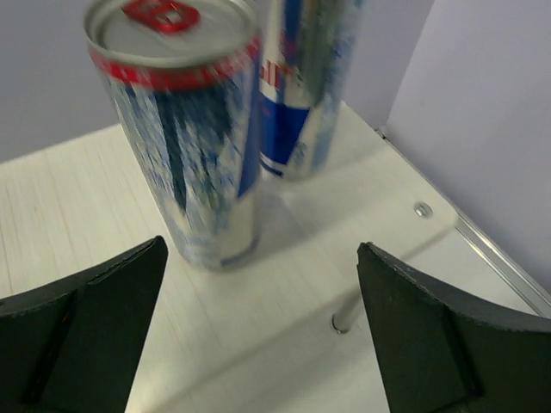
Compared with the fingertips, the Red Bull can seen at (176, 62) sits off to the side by 18 millimetres left.
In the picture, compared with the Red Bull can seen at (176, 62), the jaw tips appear lower.
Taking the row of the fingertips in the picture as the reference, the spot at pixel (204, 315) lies below it.
